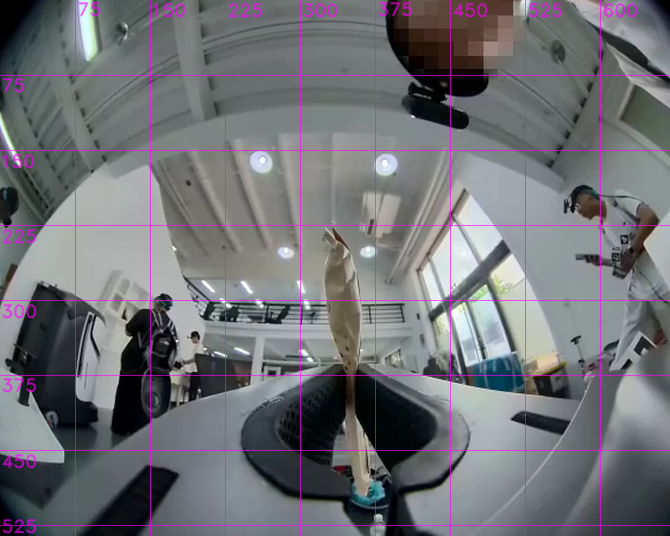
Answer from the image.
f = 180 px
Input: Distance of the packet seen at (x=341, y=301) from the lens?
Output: 0.3 feet.
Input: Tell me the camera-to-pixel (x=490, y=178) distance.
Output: 7.6 feet.
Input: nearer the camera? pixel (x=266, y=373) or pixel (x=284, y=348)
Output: Pixel (x=266, y=373).
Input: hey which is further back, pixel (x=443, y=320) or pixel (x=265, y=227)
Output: Pixel (x=265, y=227).
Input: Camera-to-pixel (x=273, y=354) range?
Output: 19.1 feet.
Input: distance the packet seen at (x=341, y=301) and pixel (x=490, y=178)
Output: 12.5 feet.
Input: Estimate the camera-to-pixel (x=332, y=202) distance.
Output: 16.8 feet.
